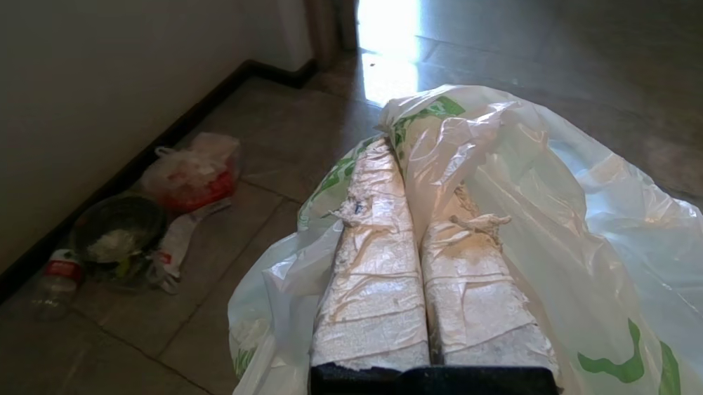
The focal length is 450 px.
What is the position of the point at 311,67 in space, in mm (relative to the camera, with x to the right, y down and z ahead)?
(-121, -392, 1366)

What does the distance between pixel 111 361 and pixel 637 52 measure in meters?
1.55

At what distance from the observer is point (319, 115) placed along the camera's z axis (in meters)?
1.23

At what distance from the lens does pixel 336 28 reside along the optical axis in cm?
140.2

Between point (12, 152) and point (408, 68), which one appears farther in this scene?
point (408, 68)

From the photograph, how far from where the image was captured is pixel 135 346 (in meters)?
0.84

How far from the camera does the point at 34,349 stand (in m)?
0.86

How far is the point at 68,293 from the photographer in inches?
35.88

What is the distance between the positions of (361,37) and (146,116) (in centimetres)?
72.2

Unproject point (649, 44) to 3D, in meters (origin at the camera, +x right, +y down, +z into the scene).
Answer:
(0.916, -0.469, 1.334)

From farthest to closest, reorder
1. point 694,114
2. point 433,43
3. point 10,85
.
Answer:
1. point 433,43
2. point 694,114
3. point 10,85

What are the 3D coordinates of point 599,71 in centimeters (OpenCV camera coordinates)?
(70.8, -35.9, 125.5)

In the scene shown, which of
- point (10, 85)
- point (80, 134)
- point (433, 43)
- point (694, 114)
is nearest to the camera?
point (10, 85)

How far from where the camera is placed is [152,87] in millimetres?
1116

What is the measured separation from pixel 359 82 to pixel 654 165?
2.559 ft

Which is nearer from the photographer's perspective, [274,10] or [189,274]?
[189,274]

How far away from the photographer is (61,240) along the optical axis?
1002mm

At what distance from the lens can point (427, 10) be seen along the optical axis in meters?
1.57

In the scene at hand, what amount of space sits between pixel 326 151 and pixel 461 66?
510 mm

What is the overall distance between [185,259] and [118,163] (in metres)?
0.33

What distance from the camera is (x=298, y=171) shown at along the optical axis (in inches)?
43.03

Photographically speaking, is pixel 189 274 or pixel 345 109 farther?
pixel 345 109

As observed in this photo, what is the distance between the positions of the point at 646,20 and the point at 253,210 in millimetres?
1391
